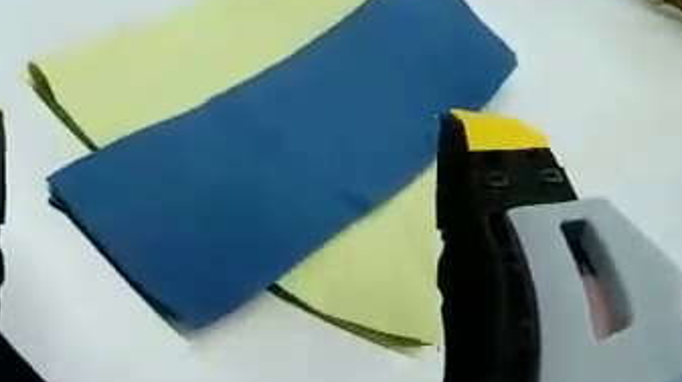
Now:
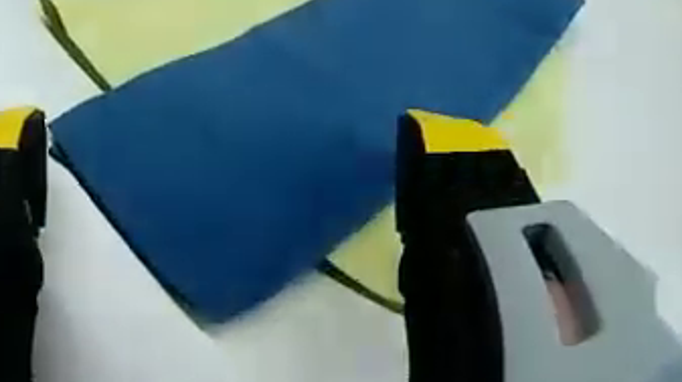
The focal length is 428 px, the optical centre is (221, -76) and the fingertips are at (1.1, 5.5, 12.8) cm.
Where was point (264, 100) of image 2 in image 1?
[230, 157]
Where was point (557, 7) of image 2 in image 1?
[490, 72]
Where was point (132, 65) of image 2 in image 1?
[115, 128]
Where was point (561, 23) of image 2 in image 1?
[491, 87]
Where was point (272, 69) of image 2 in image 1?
[236, 133]
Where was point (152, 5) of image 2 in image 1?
[129, 73]
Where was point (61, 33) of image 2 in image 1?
[50, 98]
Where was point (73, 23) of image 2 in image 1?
[61, 89]
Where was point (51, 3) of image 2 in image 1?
[40, 71]
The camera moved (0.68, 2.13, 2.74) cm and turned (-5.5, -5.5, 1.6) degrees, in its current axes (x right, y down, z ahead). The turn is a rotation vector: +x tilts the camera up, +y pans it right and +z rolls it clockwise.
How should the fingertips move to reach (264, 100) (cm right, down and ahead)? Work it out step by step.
Same point in image 1: (230, 157)
Lens distortion: too large to triangulate
Depth by eye ≈ 14.8 cm
Right of the camera ≈ 1.6 cm
Down from the camera ≈ 6.5 cm
From the fingertips = (right, down, depth) - fingertips = (1.6, 6.5, 14.8) - (1.1, 5.5, 12.8) = (0.5, 1.0, 2.0) cm
Would the fingertips close on that exact spot? no
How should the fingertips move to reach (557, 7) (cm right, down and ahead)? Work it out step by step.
Same point in image 1: (490, 72)
Lens distortion: too large to triangulate
Depth by eye ≈ 19.0 cm
Right of the camera ≈ 19.7 cm
Down from the camera ≈ 4.9 cm
From the fingertips = (right, down, depth) - fingertips = (19.7, 4.9, 19.0) - (1.1, 5.5, 12.8) = (18.6, -0.6, 6.2) cm
Would the fingertips close on that exact spot? no
